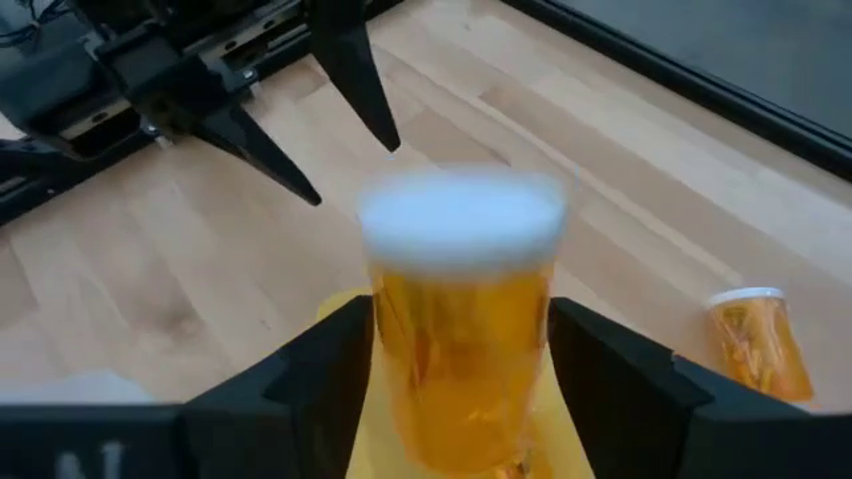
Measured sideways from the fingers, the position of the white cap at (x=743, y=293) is twenty centimetres to the right.
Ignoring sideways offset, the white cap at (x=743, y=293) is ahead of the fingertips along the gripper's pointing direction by sixteen centimetres.
